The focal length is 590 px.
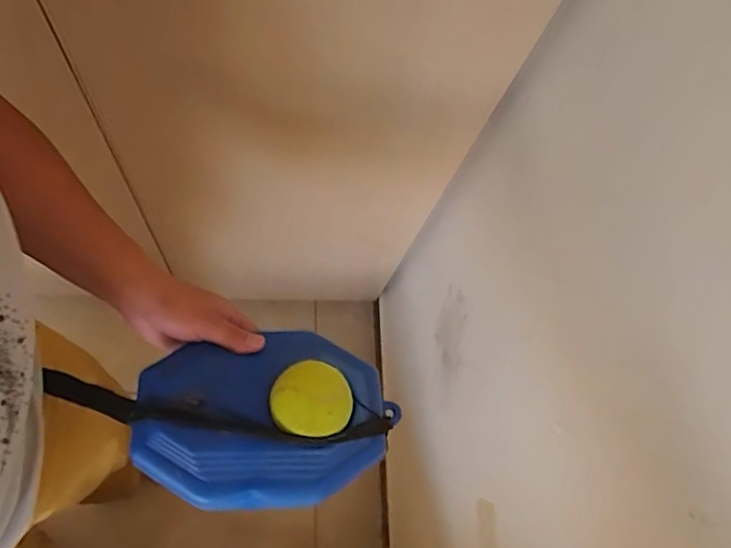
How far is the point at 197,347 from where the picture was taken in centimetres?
48.0

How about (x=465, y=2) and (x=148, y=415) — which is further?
(x=465, y=2)

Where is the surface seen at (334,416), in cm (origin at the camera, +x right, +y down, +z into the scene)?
(-2.4, 10.7, 43.8)

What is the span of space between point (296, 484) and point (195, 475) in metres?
0.077

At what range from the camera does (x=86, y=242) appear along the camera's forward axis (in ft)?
1.504

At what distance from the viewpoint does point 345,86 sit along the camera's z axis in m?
0.645

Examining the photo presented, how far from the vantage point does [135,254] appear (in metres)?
0.475

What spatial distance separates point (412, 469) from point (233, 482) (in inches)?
33.65

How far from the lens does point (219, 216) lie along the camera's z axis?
85.6 cm

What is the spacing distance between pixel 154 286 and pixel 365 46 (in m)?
0.320

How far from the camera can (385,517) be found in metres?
1.255

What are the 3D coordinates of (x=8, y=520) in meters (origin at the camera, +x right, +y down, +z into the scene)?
(-0.242, 0.167, 0.381)

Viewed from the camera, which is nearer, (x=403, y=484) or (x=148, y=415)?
(x=148, y=415)

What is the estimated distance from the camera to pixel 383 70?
612mm

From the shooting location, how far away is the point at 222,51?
0.644 meters

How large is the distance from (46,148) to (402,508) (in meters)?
1.030

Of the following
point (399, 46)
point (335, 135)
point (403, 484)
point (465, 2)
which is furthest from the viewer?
point (403, 484)

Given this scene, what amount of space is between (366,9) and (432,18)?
6.7cm

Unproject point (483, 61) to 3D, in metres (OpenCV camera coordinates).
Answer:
(0.109, -0.197, 0.552)

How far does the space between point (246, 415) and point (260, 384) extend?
0.099 feet

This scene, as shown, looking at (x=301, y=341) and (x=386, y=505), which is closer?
(x=301, y=341)

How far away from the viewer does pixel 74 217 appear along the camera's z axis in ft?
1.490

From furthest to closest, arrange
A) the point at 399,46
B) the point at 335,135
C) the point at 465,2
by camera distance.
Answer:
the point at 335,135, the point at 399,46, the point at 465,2
